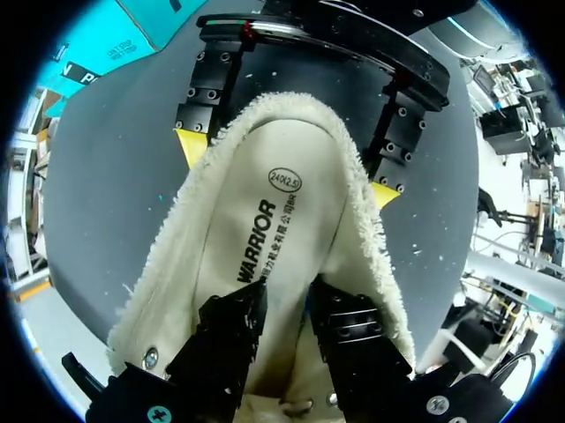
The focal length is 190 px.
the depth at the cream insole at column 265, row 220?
The cream insole at column 265, row 220 sits about 10.1 cm away.
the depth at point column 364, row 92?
Point column 364, row 92 sits about 11.7 cm away.
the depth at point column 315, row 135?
Point column 315, row 135 sits about 9.2 cm away.
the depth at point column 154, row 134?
Point column 154, row 134 sits about 10.8 cm away.
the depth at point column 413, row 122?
Point column 413, row 122 sits about 6.9 cm away.
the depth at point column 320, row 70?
Point column 320, row 70 sits about 11.2 cm away.
